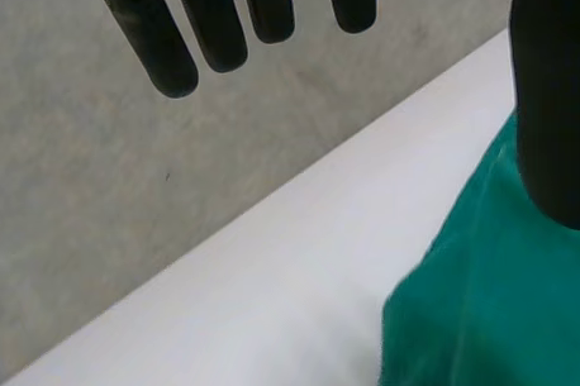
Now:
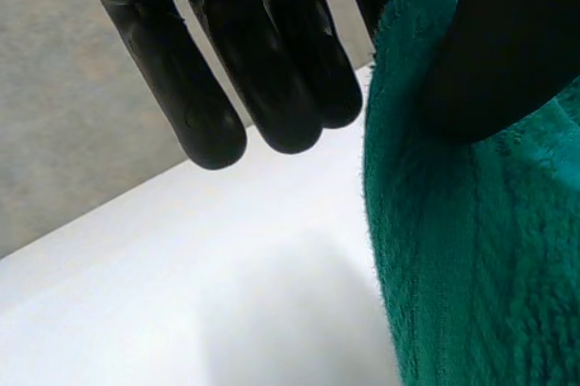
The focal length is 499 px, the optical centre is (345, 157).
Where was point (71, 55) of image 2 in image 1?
[50, 185]
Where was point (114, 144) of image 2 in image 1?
[97, 262]
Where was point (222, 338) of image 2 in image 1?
out of view
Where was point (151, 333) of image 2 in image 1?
out of view
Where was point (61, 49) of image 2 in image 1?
[40, 182]
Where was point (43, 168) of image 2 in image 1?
[32, 294]
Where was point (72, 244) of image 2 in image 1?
[62, 367]
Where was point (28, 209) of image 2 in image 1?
[20, 335]
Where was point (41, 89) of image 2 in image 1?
[24, 220]
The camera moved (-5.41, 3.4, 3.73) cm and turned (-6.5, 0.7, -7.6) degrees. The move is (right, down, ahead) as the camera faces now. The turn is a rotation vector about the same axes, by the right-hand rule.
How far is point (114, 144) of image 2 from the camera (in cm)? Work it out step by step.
Same point in image 1: (97, 262)
Lens distortion: small
With the camera's turn undone = (97, 262) rotated by (6.5, -0.7, 7.6) degrees = (85, 171)
Parallax in x = 85 - 114 = -29 px
Pixels from centre = 85 - 345 = -260 px
Depth = (focal length · move right - pixels from centre · move ahead) / parallax = (499 · (-5.41) - (-260) · 3.73) / (-29) = (-2699.59 - (-969.8)) / (-29) = -1729.79 / (-29) = 59.6 cm
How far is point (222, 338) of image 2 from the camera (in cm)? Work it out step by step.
Same point in image 1: out of view, so can't triangulate
Estimated depth ≈ 28.7 cm
